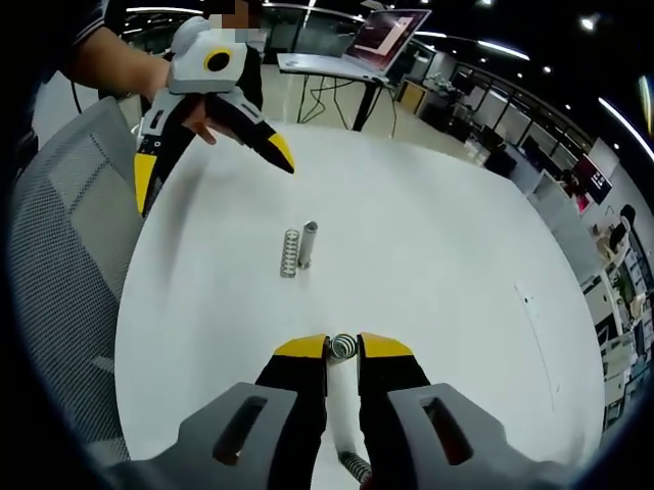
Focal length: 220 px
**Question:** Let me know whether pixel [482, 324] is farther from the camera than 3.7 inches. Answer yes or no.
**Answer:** yes

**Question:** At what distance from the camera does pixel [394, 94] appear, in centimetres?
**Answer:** approximately 397.1 centimetres

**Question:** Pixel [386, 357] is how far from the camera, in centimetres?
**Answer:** approximately 7.9 centimetres

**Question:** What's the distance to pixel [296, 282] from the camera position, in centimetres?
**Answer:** approximately 20.8 centimetres

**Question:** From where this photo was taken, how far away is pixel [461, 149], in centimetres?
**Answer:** approximately 354.5 centimetres

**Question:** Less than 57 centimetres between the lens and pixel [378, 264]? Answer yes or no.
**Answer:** yes

